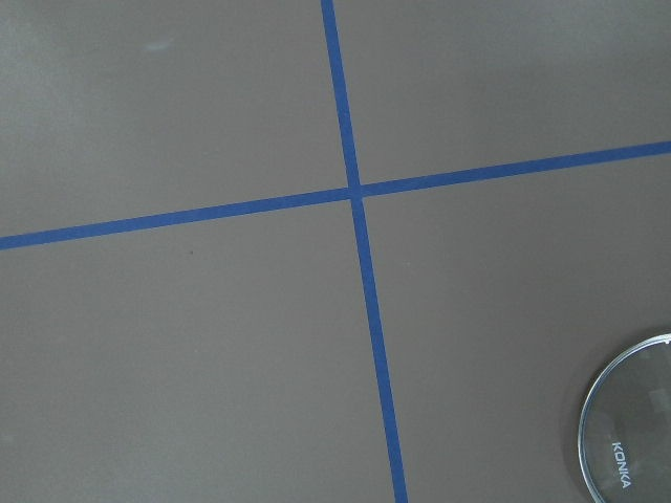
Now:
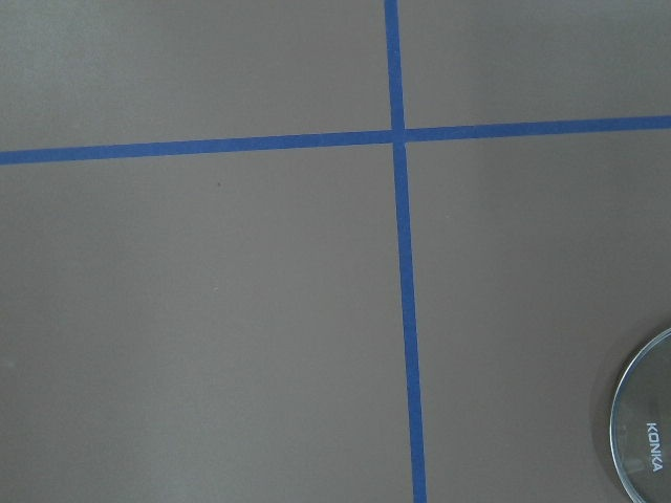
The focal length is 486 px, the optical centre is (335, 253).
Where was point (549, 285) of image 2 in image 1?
[509, 319]
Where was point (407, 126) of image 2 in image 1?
[362, 182]
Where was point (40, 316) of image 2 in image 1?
[33, 392]
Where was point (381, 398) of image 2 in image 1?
[361, 440]
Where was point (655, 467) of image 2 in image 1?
[624, 484]
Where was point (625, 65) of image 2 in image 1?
[560, 107]
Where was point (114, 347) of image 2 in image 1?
[105, 414]
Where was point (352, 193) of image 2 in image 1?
[317, 249]
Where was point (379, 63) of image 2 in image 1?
[330, 126]
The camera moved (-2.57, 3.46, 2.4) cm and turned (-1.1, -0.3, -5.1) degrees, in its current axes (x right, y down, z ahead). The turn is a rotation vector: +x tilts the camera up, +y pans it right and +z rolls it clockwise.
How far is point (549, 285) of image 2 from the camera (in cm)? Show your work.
In image 1: (509, 319)
Lens distortion: small
Corrected for the turn = (509, 319) rotated by (1.1, 0.3, 5.1) degrees = (505, 325)
Disparity in x = 505 − 549 = -44 px
Pixels from centre = 505 − 335 = 170 px
Depth = (focal length × move right − pixels from centre × move ahead) / disparity = (486 × (-2.57) − 170 × 2.4) / (-44) = (-1249.02 − 408) / (-44) = -1657.02 / (-44) = 37.7 cm
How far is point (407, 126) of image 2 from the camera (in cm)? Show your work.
In image 1: (362, 182)
Lens distortion: small
Corrected for the turn = (362, 182) rotated by (1.1, 0.3, 5.1) degrees = (371, 175)
Disparity in y = 175 − 126 = 49 px
Pixels from centre = 175 − 253 = -78 px
Depth = (focal length × move down − pixels from centre × move ahead) / disparity = (486 × 3.46 − (-78) × 2.4) / 49 = (1681.56 − (-187.2)) / 49 = 1868.76 / 49 = 38.1 cm
